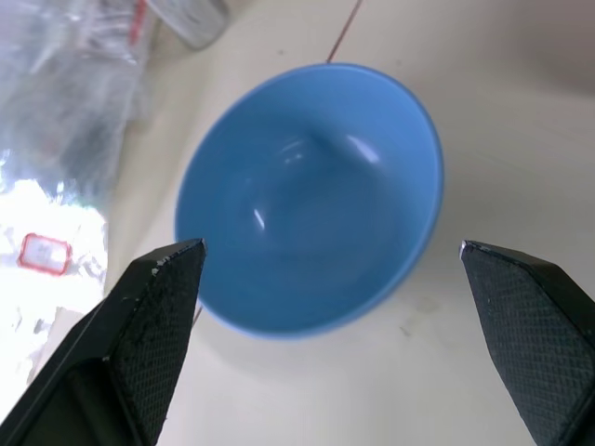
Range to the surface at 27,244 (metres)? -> Around 0.254 m.
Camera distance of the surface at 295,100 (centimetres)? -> The surface at 295,100 sits about 19.3 cm away.
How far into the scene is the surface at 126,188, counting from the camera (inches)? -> The surface at 126,188 sits about 11.4 in away.
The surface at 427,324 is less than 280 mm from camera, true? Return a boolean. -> True
